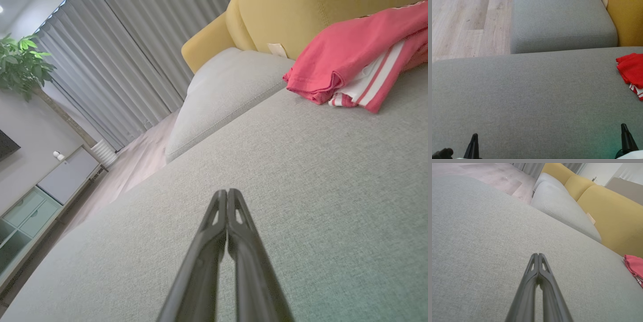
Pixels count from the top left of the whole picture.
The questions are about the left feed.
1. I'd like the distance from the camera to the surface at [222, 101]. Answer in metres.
0.751 metres.
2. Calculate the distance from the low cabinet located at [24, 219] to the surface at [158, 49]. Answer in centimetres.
290.4 centimetres.
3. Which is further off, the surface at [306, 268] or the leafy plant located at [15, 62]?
The leafy plant located at [15, 62].
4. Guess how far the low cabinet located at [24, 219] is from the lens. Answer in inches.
76.3 inches.
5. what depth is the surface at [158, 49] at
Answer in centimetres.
358.2 centimetres.
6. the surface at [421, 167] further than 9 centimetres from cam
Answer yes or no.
Yes.
